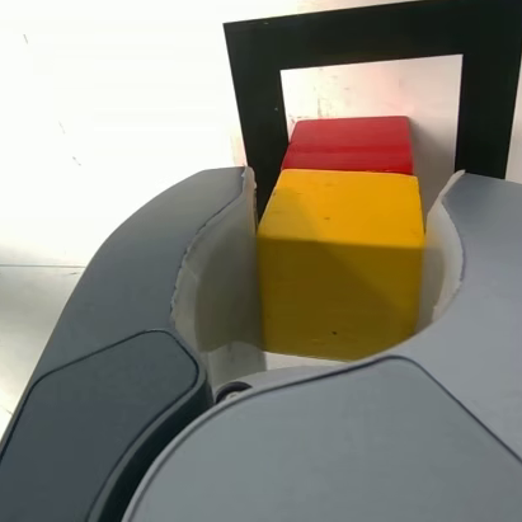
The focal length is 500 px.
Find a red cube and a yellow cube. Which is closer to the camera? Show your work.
Red cube: at (346, 144), depth ≈ 16.1 cm
Yellow cube: at (339, 236), depth ≈ 11.2 cm
Compare the depths: 11.2 < 16.1
Closer to the camera: yellow cube
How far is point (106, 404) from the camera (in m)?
0.065
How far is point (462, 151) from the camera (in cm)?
17.9
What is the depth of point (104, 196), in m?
0.225
